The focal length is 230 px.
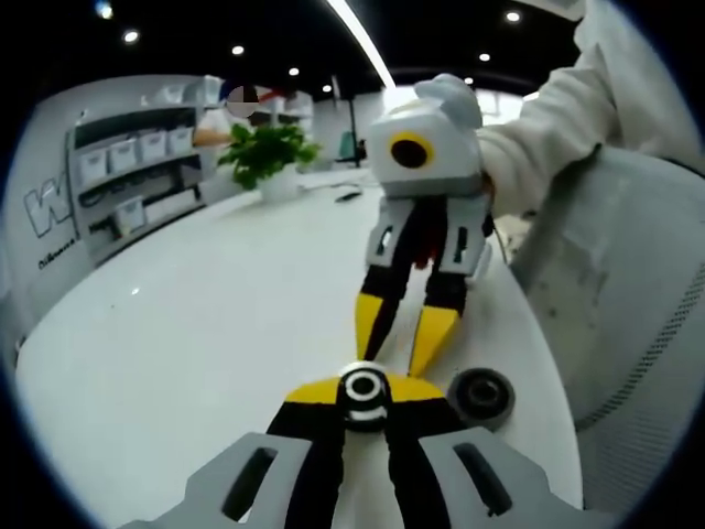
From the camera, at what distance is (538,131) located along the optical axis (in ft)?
0.580

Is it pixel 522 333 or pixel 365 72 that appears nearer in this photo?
pixel 522 333

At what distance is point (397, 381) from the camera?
102 millimetres

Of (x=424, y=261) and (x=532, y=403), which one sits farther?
(x=424, y=261)

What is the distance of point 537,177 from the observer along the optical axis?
197 millimetres

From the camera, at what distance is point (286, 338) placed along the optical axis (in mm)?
183

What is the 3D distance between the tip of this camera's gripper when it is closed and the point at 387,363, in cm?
4.4

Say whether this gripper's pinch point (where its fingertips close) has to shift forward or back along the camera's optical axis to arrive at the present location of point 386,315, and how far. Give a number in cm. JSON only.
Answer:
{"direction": "forward", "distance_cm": 3.8}

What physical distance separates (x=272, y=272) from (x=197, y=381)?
17.7cm

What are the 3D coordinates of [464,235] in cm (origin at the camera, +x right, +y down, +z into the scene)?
(6.9, -2.3, 14.1)

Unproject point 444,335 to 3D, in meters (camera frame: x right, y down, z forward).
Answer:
(0.048, 0.036, 0.123)

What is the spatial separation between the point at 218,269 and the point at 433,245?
0.309 m

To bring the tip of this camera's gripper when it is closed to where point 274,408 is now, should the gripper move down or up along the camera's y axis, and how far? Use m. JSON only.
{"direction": "down", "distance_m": 0.029}

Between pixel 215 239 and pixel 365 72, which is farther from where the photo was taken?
pixel 365 72

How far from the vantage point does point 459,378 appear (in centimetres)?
11.7

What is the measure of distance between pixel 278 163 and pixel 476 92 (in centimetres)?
525.0

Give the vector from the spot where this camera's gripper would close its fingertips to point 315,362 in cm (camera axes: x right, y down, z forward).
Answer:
(-3.5, 0.8, 4.5)

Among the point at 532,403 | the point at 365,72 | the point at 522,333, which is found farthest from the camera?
the point at 365,72

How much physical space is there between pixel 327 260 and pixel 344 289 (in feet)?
0.253

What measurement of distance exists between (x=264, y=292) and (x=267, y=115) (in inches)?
143.83

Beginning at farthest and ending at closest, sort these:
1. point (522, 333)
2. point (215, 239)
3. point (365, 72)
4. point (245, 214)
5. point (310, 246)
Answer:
point (365, 72), point (245, 214), point (215, 239), point (310, 246), point (522, 333)

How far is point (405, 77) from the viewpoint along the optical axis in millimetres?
3731

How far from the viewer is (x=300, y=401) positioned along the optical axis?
0.080 meters

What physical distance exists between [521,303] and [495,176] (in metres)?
0.129

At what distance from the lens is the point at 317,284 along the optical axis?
0.838ft

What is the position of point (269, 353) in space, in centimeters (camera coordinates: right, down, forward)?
(-7.1, 6.5, 16.9)

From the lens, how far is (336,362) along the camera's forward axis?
0.523 feet
